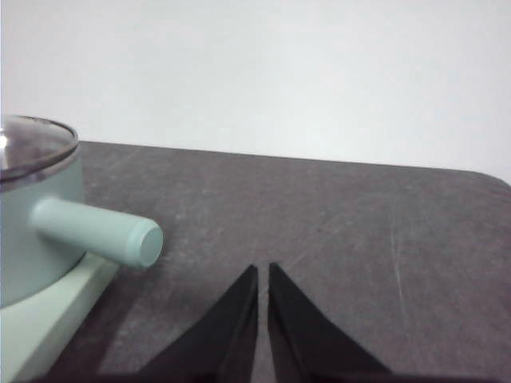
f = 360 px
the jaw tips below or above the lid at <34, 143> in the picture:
below
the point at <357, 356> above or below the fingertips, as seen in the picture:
below
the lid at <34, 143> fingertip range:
26.4 cm
